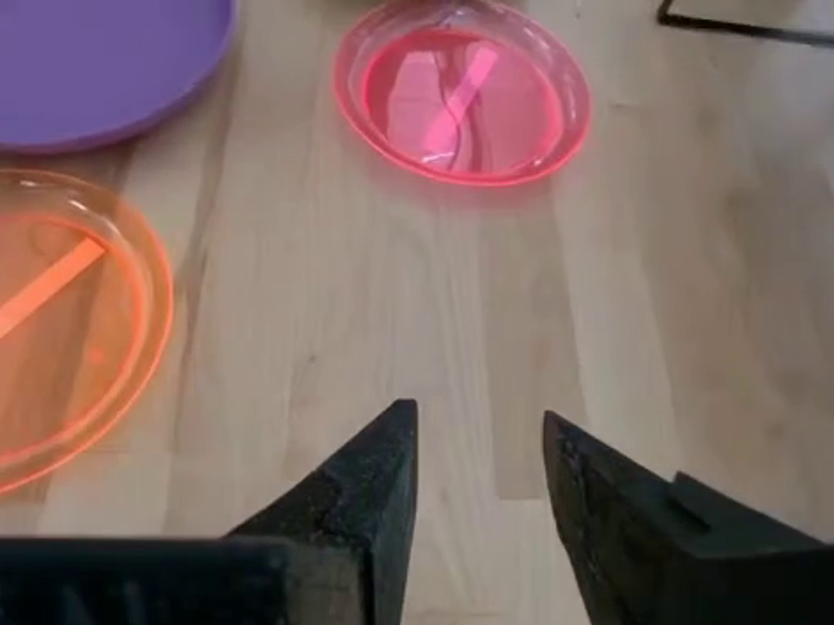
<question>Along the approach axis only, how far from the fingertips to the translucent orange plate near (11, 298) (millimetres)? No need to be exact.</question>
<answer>~151 millimetres</answer>
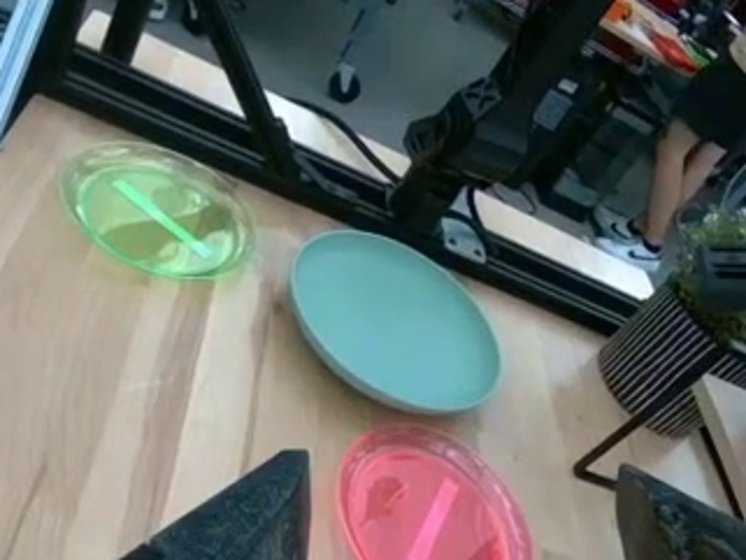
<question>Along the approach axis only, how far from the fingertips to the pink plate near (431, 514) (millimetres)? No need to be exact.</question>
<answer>~362 millimetres</answer>
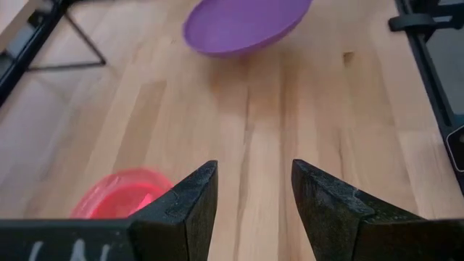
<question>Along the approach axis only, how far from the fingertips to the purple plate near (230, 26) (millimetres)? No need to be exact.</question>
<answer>~267 millimetres</answer>
